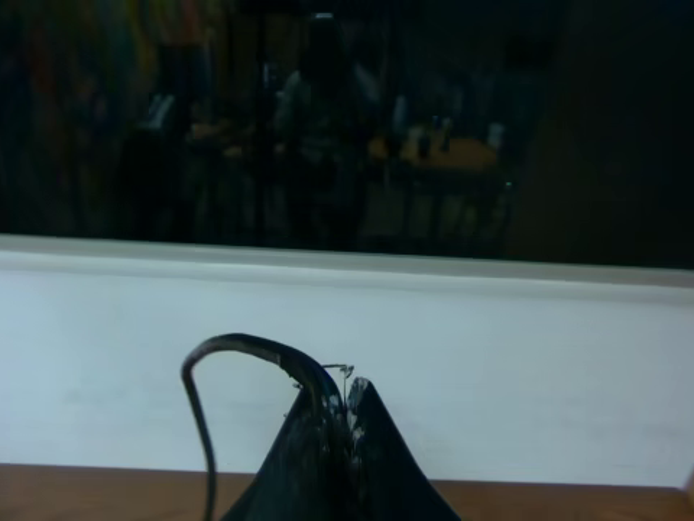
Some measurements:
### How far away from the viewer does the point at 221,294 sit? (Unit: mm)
604 mm

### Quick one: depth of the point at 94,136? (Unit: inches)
22.8 in

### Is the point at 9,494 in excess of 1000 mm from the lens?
no

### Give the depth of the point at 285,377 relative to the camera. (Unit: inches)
26.1 in

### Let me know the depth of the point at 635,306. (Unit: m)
0.637 m

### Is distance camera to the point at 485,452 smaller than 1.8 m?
yes

